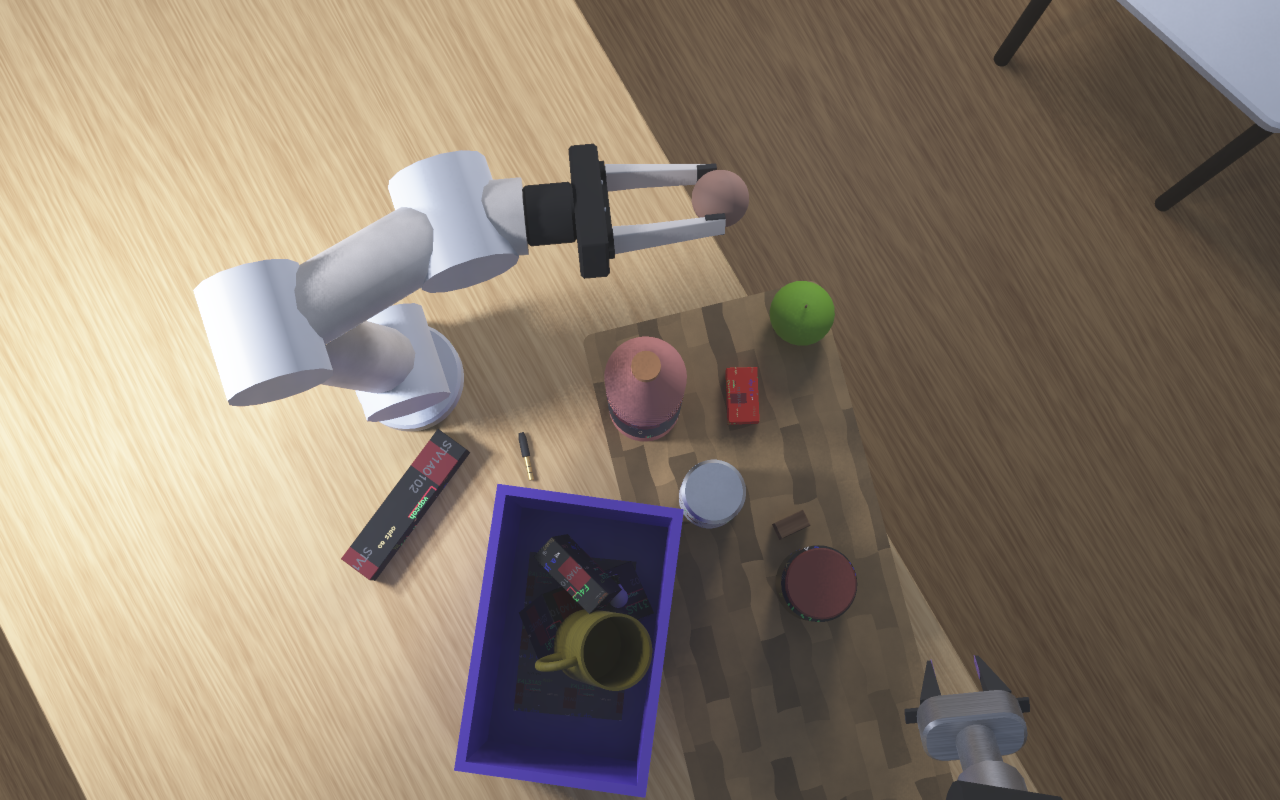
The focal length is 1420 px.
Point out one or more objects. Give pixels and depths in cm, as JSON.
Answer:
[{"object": "box", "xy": [405, 505], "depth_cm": 168.4}]

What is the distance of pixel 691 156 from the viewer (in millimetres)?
2490

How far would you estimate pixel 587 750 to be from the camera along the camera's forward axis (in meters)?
1.68

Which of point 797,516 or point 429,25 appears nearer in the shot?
point 797,516

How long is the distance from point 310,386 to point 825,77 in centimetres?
144.6

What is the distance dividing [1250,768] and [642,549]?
1.27 meters

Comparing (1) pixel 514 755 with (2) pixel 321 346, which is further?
(1) pixel 514 755

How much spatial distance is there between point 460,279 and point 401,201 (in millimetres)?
94

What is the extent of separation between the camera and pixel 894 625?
1703mm

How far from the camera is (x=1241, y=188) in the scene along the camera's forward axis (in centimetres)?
248.3

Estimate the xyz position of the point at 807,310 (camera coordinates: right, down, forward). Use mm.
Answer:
(199, -106, 1682)

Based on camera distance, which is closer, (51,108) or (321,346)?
(321,346)

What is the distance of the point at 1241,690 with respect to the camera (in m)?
2.37

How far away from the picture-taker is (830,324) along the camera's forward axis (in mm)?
1702

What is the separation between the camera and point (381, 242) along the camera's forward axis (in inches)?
52.11

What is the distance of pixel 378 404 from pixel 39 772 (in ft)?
3.97

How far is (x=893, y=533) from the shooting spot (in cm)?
240.0

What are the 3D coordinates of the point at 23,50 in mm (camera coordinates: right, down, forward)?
(-783, -444, 1800)
